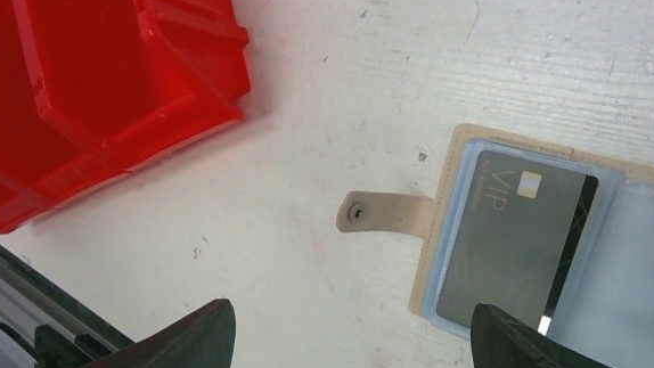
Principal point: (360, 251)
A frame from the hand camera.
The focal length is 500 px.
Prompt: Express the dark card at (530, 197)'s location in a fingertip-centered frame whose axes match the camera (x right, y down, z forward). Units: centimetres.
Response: [8.0, -4.2, 7.4]

